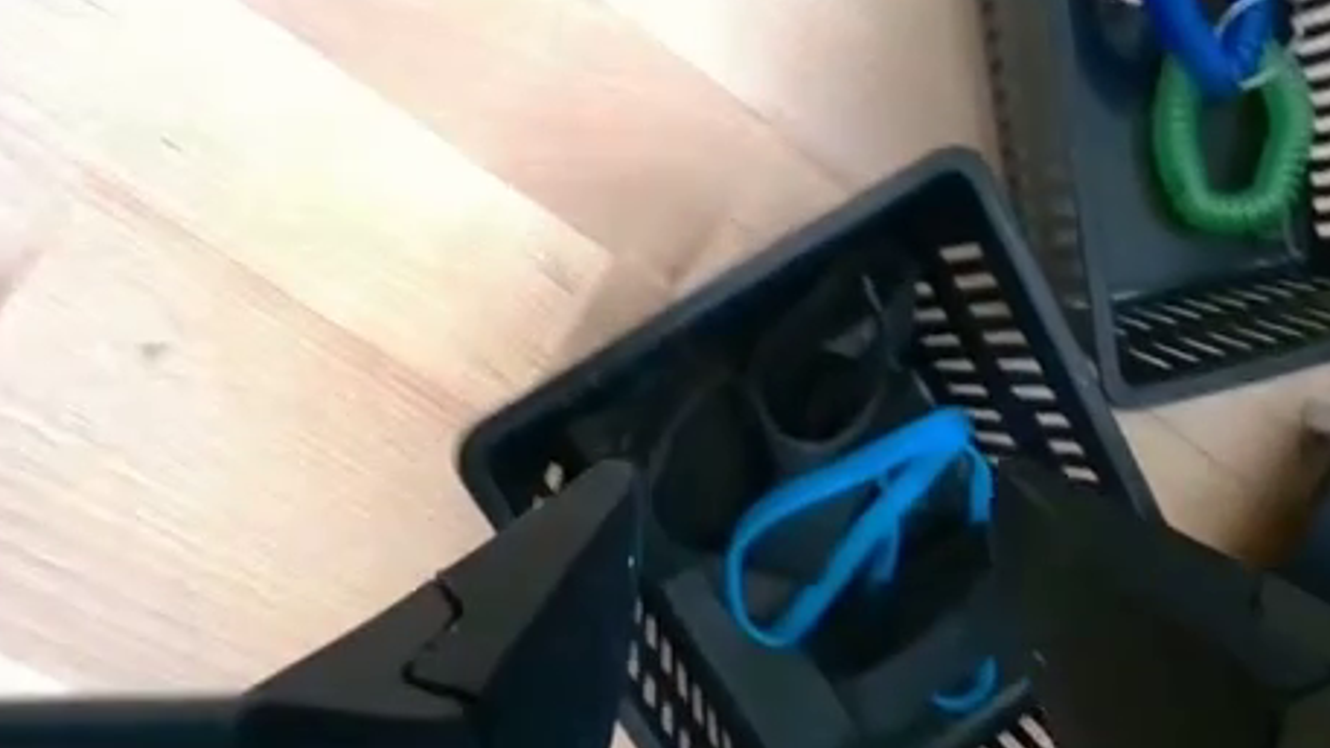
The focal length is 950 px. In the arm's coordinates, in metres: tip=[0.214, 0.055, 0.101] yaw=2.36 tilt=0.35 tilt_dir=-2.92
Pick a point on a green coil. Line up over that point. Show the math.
Green coil: pixel (1244, 213)
Going straight down, the gripper lands at: (700, 399)
Gap right in the picture ≈ 0.143 m
Gap up in the picture ≈ 0.043 m
Picture right, in the arm's axes = (cos(yaw), sin(yaw)) = (cos(2.36), sin(2.36)) = (-0.710, 0.704)
Picture up, in the arm's axes = (-sin(yaw), cos(yaw)) = (-0.704, -0.710)
Move = gap right · picture right + gap up · picture up = 0.143 · (-0.710, 0.704) + 0.043 · (-0.704, -0.710) = (-0.132, 0.070) m
Goal = tip + move = (0.214, 0.055) + (-0.132, 0.070) = (0.082, 0.125) m
Length of the move = √((-0.132)² + 0.070²) = 0.149 m
Lined up before moving (within 0.02 m)? 0.149 ≥ 0.02, so no
